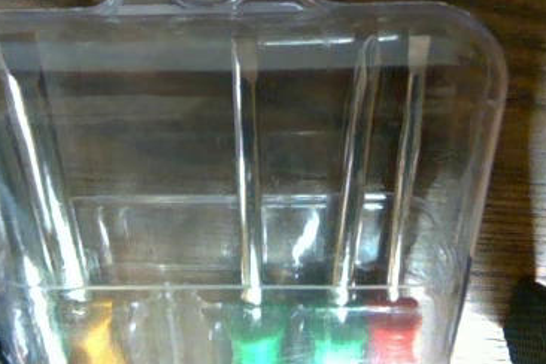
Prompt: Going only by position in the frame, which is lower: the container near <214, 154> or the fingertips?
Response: the fingertips

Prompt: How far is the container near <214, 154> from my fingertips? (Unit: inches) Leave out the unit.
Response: 1.4

